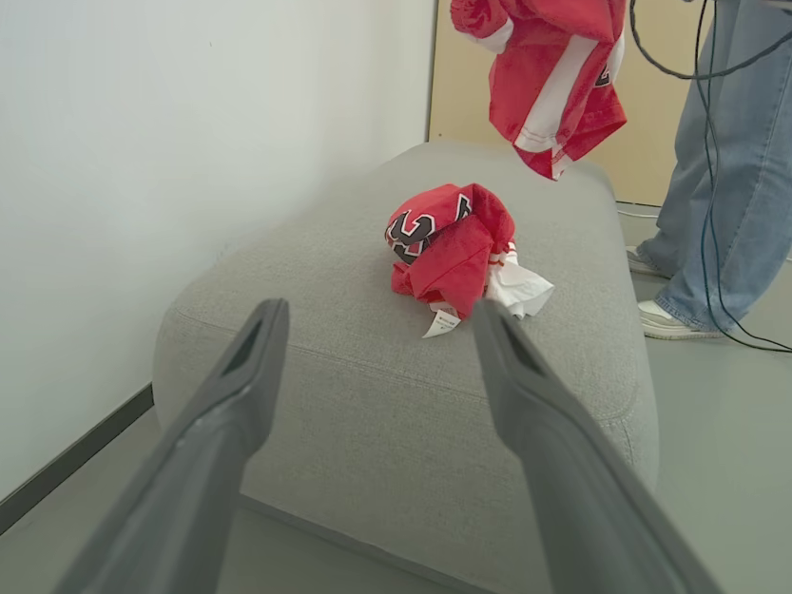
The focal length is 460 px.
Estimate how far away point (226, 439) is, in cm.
7.6
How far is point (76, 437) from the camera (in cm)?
76.3
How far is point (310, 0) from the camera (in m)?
1.128
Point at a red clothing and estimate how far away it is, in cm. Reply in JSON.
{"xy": [448, 234], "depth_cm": 45.5}
